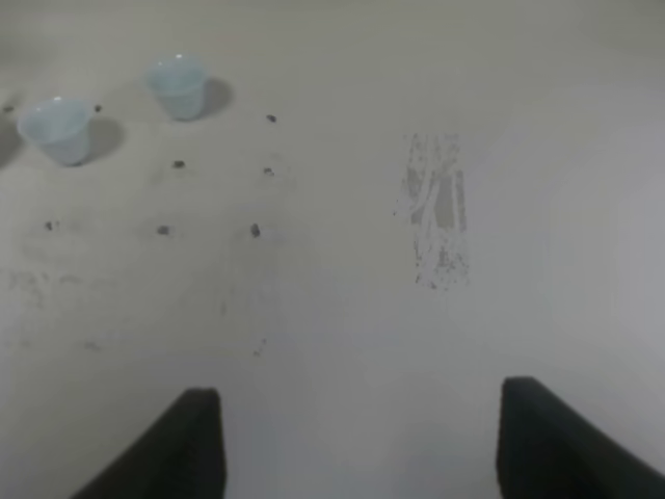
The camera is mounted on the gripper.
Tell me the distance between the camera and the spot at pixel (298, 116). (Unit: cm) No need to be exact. Around 57 cm
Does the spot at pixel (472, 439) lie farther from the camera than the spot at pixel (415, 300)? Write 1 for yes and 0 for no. 0
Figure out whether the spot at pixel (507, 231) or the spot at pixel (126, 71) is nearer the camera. The spot at pixel (507, 231)
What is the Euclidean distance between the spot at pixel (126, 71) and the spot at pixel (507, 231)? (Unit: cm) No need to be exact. Around 39 cm
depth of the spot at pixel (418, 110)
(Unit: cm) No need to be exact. Around 57 cm
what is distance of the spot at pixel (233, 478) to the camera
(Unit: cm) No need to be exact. Around 36 cm
